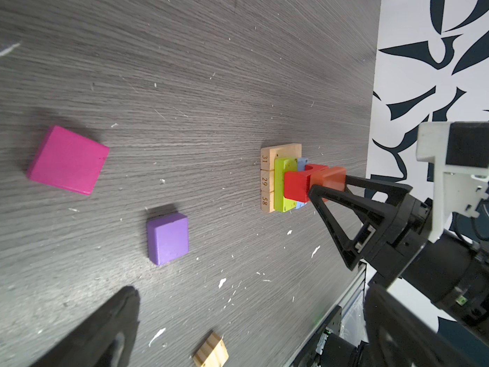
Input: Does the magenta cube at <69, 159> fall short of being as close to the camera as the red block at <297, 179>?
Output: no
Input: If you tore the picture into two strips with a vertical tear separating the red block at <297, 179> from the purple cube at <167, 229>, which strip would the red block at <297, 179> be on, the right or left strip?
Output: right
Input: If you nudge a selection box from the purple cube at <167, 229> to the magenta cube at <69, 159> on this image using arrow keys, do you press right or left?
Output: left
Input: With image rows numbered from the top starting at zero, is the row number of the magenta cube at <69, 159> smaller than that of the purple cube at <167, 229>?
Output: yes
Input: If the red block at <297, 179> should be pushed away from the magenta cube at <69, 159>, do the fingers go on its left or right side in the camera image?
Output: left
